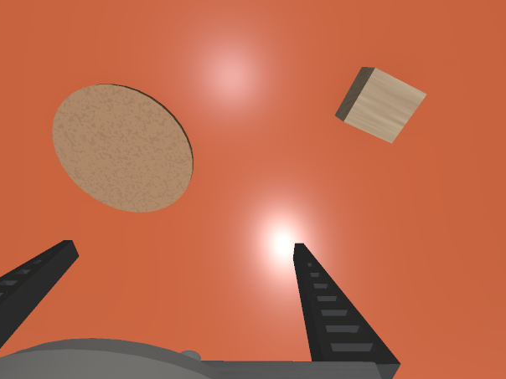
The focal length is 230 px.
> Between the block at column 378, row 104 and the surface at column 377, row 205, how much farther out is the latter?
About 5.8 cm.
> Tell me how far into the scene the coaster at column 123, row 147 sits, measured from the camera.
About 16.9 cm.
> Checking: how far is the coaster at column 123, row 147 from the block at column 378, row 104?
About 17.3 cm.
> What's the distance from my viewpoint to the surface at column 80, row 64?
About 14.7 cm.
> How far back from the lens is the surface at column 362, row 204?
About 19.6 cm.
